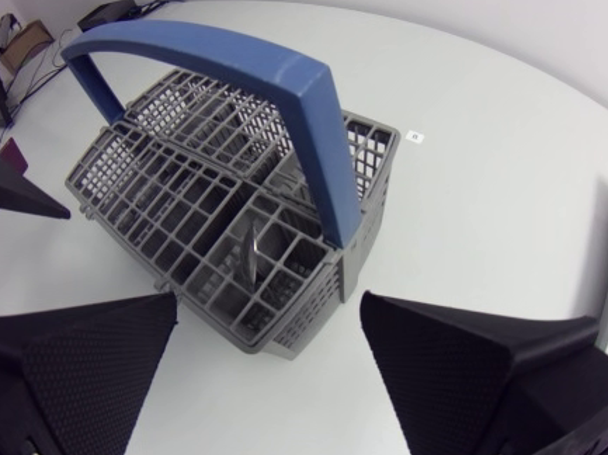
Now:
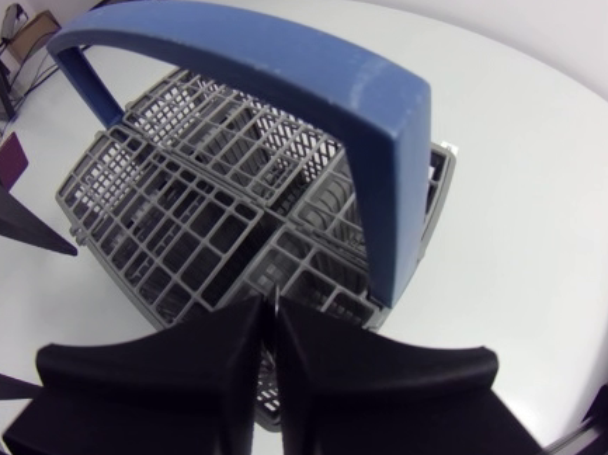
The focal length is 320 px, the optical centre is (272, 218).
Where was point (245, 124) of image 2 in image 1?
[227, 116]
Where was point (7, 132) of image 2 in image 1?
[5, 138]
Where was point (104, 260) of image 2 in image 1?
[111, 229]
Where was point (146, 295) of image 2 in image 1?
[147, 252]
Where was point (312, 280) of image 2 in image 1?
[281, 231]
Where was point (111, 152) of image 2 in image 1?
[113, 145]
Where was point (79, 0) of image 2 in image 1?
[70, 10]
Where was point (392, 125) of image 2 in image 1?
[298, 90]
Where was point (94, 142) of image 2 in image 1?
[99, 136]
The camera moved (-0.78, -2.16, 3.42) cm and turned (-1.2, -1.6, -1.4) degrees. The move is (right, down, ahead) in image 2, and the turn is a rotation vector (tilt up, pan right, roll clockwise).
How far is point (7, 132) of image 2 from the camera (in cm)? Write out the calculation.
In image 1: (5, 138)
Lens distortion: too large to triangulate
Estimated depth ≈ 59.8 cm
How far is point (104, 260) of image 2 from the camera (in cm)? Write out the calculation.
In image 1: (111, 229)
Lens distortion: too large to triangulate
Estimated depth ≈ 15.4 cm
